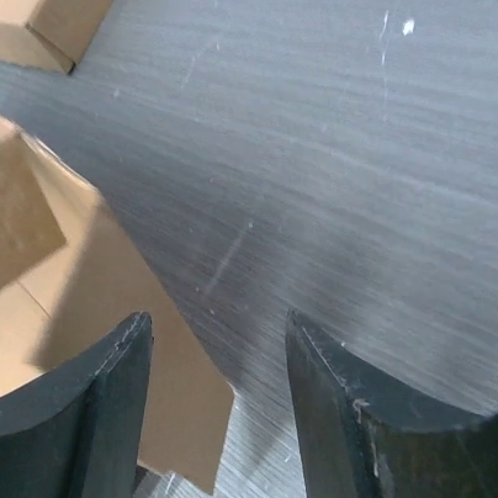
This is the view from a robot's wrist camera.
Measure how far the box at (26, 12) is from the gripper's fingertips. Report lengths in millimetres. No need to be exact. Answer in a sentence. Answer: Measured at the fingertips, my distance to the box at (26, 12) is 442 mm.
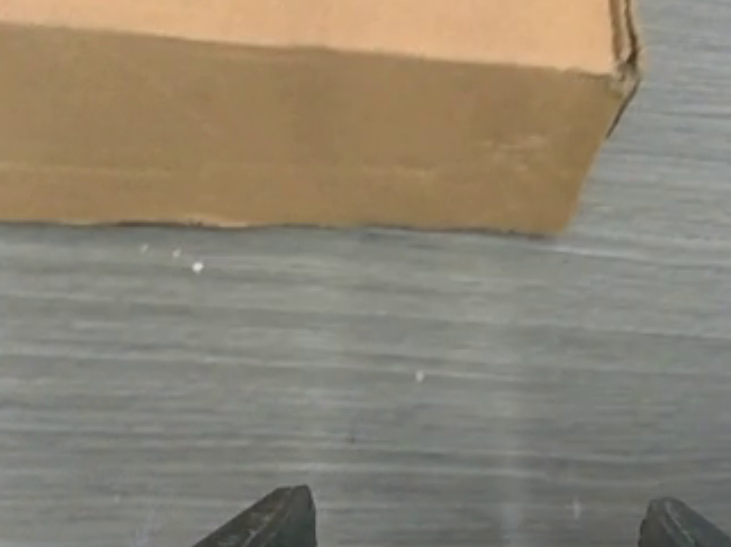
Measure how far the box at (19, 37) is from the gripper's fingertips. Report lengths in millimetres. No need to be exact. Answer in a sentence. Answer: Measured at the fingertips, my distance to the box is 135 mm.
